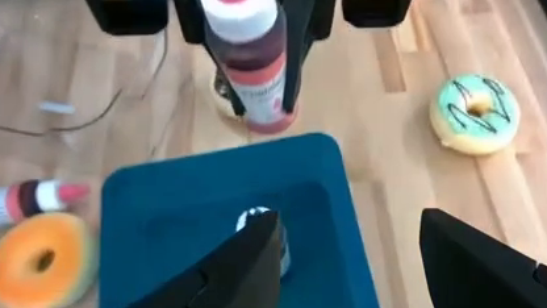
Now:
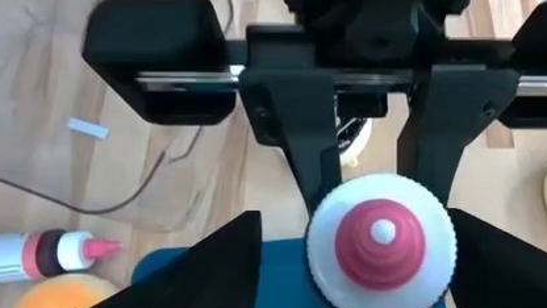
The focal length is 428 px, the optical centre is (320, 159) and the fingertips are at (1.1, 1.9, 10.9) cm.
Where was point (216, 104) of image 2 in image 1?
[155, 20]
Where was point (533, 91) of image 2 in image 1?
out of view
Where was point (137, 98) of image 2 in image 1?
[98, 8]
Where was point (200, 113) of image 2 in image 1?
[144, 26]
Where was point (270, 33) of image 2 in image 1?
out of view
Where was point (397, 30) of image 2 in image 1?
out of view
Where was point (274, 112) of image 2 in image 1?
out of view
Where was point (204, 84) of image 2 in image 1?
out of view
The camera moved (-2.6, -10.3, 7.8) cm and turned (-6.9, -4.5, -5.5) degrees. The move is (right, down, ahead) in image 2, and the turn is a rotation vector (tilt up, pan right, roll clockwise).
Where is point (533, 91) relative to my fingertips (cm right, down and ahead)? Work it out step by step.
In image 1: out of view, so can't triangulate
Estimated depth ≈ 15.4 cm
Right of the camera = (x − centre x) × depth ÷ focal length = (533 − 320) × 15.4 ÷ 428 = 7.7 cm
Down from the camera = (y − centre y) × depth ÷ focal length = (91 − 159) × 15.4 ÷ 428 = -2.4 cm
From the fingertips = (right, down, depth) − fingertips = (7.7, -2.4, 15.4) − (1.1, 1.9, 10.9) = (6.6, -4.3, 4.5) cm
Would the fingertips close on that exact spot? no
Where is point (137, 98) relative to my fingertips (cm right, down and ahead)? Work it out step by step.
In image 1: (98, 8)
Lens distortion: small
Corrected for the turn = (98, 8) rotated by (6.9, 4.5, 5.5) degrees = (146, -66)
Disparity in y = -66 − 98 = -164 px
Pixels from centre = -66 − 159 = -225 px
Depth = (focal length × move down − pixels from centre × move ahead) ÷ disparity = (428 × (-10.3) − (-225) × 7.8) ÷ (-164) = (-4408.4 − (-1755)) ÷ (-164) = -2653.4 ÷ (-164) = 16.2 cm
Right of the camera = (x − centre x) × depth ÷ focal length = (137 − 320) × 16.2 ÷ 428 = -6.9 cm
Down from the camera = (y − centre y) × depth ÷ focal length = (98 − 159) × 16.2 ÷ 428 = -2.3 cm
From the fingertips = (right, down, depth) − fingertips = (-6.9, -2.3, 16.2) − (1.1, 1.9, 10.9) = (-8.0, -4.2, 5.3) cm
Would the fingertips close on that exact spot? no
